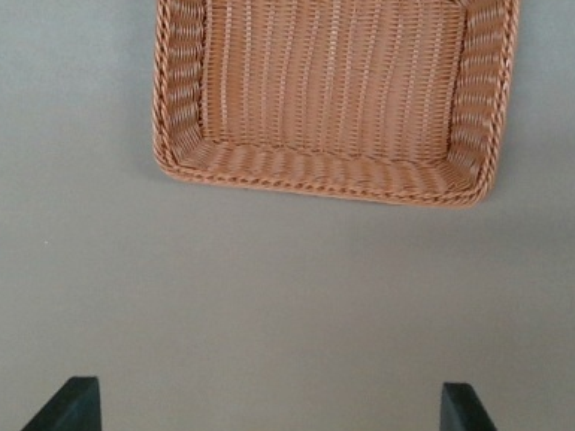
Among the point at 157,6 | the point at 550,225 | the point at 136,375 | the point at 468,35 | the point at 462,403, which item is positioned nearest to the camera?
the point at 462,403

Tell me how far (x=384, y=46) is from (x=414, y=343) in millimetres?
345

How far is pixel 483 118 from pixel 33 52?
0.479 meters

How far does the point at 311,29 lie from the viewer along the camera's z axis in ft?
1.985

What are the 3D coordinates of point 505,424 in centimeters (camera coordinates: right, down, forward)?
(26.9, 25.7, 70.9)

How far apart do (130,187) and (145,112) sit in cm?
8.6

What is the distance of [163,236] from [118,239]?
2.03 inches

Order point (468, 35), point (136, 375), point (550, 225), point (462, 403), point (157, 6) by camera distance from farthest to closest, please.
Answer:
point (136, 375), point (550, 225), point (468, 35), point (157, 6), point (462, 403)

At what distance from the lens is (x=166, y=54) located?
0.560 metres

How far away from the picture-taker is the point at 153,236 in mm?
667

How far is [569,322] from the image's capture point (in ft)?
2.221

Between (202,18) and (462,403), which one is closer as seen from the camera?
(462,403)

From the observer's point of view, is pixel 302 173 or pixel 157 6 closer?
pixel 157 6

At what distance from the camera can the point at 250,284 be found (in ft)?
2.221

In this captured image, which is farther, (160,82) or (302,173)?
(302,173)

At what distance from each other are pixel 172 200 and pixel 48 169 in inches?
5.59

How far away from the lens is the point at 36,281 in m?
0.683

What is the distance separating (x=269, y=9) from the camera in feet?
1.973

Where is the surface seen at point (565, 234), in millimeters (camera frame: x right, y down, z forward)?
(320, 22, 653)

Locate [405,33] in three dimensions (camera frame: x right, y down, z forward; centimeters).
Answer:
(12.5, -19.3, 60.3)

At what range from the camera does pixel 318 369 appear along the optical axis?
2.291 feet

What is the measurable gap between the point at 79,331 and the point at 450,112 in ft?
1.628

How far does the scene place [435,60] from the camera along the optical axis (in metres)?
0.609
